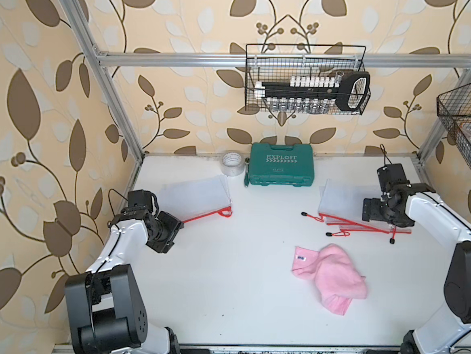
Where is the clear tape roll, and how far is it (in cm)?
(232, 164), 119.2 cm
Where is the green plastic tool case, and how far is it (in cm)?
(292, 165), 114.9 cm
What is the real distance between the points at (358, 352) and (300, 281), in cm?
23.3
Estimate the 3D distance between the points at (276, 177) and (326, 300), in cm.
46.5
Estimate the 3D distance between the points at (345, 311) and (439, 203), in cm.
42.0
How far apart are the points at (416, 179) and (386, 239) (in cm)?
32.6
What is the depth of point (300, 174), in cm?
109.5
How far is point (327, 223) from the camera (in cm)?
101.8
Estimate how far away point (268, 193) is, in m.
1.113
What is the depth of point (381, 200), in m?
0.850
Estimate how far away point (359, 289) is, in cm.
84.2
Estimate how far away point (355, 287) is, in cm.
84.5
